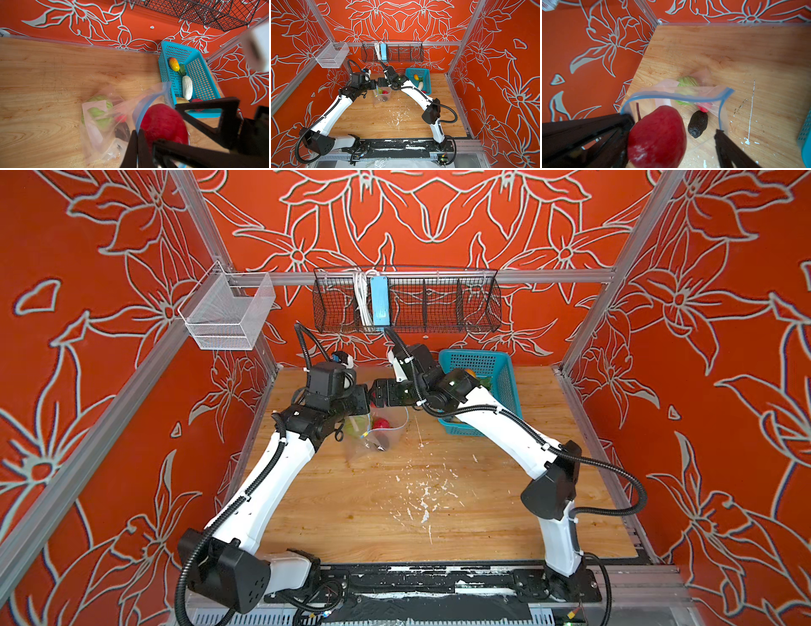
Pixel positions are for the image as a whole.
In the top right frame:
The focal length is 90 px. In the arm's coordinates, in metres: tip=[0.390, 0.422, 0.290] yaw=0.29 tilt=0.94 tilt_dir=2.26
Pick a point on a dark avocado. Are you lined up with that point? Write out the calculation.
Dark avocado: pixel (698, 126)
Where the gripper would land if lowered vertically: (672, 134)
Offset right in the image ≈ -0.020 m, after correcting for the viewing angle (in raw pixels, the point is right of the landing spot)
Offset up in the image ≈ -0.001 m
Image right, in the arm's axes = (cos(yaw), sin(yaw)) = (cos(0.29), sin(0.29)) = (0.958, 0.286)
Image up, in the arm's axes = (-sin(yaw), cos(yaw)) = (-0.286, 0.958)
Move = offset right × image right + offset up × image up = -0.020 × (0.958, 0.286) + (-0.001) × (-0.286, 0.958) = (-0.019, -0.007) m
Target = tip + move = (0.390, 0.422) + (-0.019, -0.007) = (0.371, 0.415) m
Distance to move = √((-0.019)² + (-0.007)²) = 0.02025 m
Lined up (within 0.02 m)? 0.02025 ≥ 0.02, so no
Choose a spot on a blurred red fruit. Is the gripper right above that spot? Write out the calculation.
Blurred red fruit: pixel (658, 137)
Where the gripper would land if lowered vertically: (672, 134)
Offset right in the image ≈ -0.004 m
Offset up in the image ≈ 0.000 m
Image right, in the arm's axes = (cos(yaw), sin(yaw)) = (cos(0.29), sin(0.29)) = (0.958, 0.286)
Image up, in the arm's axes = (-sin(yaw), cos(yaw)) = (-0.286, 0.958)
Move = offset right × image right + offset up × image up = -0.004 × (0.958, 0.286) + 0.000 × (-0.286, 0.958) = (-0.004, -0.001) m
Target = tip + move = (0.390, 0.422) + (-0.004, -0.001) = (0.386, 0.421) m
Distance to move = √((-0.004)² + (-0.001)²) = 0.004 m
Lined up (within 0.02 m)? 0.004 < 0.02, so yes
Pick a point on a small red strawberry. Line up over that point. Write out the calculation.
Small red strawberry: pixel (702, 109)
Where the gripper would land if lowered vertically: (672, 134)
Offset right in the image ≈ -0.012 m, after correcting for the viewing angle (in raw pixels, the point is right of the landing spot)
Offset up in the image ≈ 0.043 m
Image right, in the arm's axes = (cos(yaw), sin(yaw)) = (cos(0.29), sin(0.29)) = (0.958, 0.286)
Image up, in the arm's axes = (-sin(yaw), cos(yaw)) = (-0.286, 0.958)
Move = offset right × image right + offset up × image up = -0.012 × (0.958, 0.286) + 0.043 × (-0.286, 0.958) = (-0.024, 0.038) m
Target = tip + move = (0.390, 0.422) + (-0.024, 0.038) = (0.366, 0.460) m
Distance to move = √((-0.024)² + 0.038²) = 0.045 m
Lined up already (within 0.02 m)? 0.045 ≥ 0.02, so no
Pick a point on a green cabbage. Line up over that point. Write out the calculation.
Green cabbage: pixel (687, 82)
Where the gripper would land if lowered vertically: (672, 134)
Offset right in the image ≈ -0.037 m, after correcting for the viewing angle (in raw pixels, the point is right of the landing spot)
Offset up in the image ≈ 0.115 m
Image right, in the arm's axes = (cos(yaw), sin(yaw)) = (cos(0.29), sin(0.29)) = (0.958, 0.286)
Image up, in the arm's axes = (-sin(yaw), cos(yaw)) = (-0.286, 0.958)
Move = offset right × image right + offset up × image up = -0.037 × (0.958, 0.286) + 0.115 × (-0.286, 0.958) = (-0.068, 0.100) m
Target = tip + move = (0.390, 0.422) + (-0.068, 0.100) = (0.322, 0.522) m
Distance to move = √((-0.068)² + 0.100²) = 0.121 m
Lined up already (within 0.02 m)? 0.121 ≥ 0.02, so no
